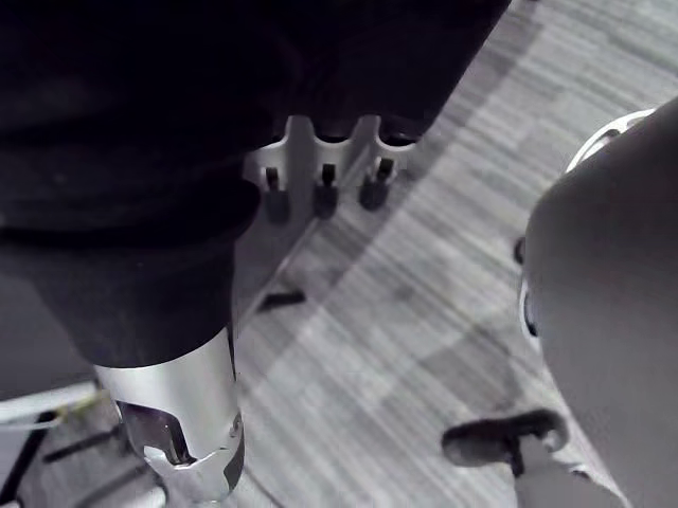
1. Estimate how far from the lens the spot at (x=386, y=249) is.
0.632 m.
2. Calculate the distance from the spot at (x=642, y=328) to the spot at (x=386, y=249).
0.548 m.
3. What is the distance between the camera and the spot at (x=496, y=287)?
0.558 m.
4. The spot at (x=650, y=202) closer than 0.04 m to the lens? (yes/no)
No.
5. Is the spot at (x=387, y=474) or the spot at (x=642, y=328) the nearer one?
The spot at (x=642, y=328).
6. Give me the depth of the spot at (x=660, y=333).
0.082 m.
7. How far is the spot at (x=654, y=141) from where the picture was taken?
0.088 m.
